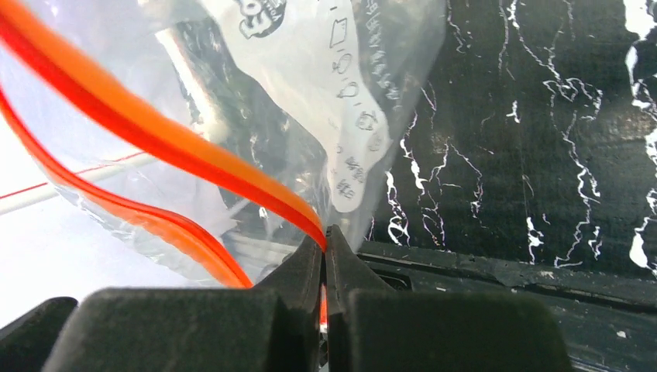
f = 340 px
- depth of the spot at <548, 94>: 23.0 centimeters
- the spot at <560, 286> compared to the spot at <565, 74>, nearer: The spot at <565, 74>
- the spot at <514, 203> camera distance: 27.5 centimeters
- foreground pick, the spot at <432, 90> vs the spot at <19, 265>: The spot at <432, 90>
- the spot at <419, 221> to the spot at <432, 90> dist: 13.2 centimeters
- 3D dist the spot at <19, 265> to the spot at <548, 94>: 64.0 centimeters
- the spot at <565, 74> distance from the spot at <560, 286>: 17.1 centimeters
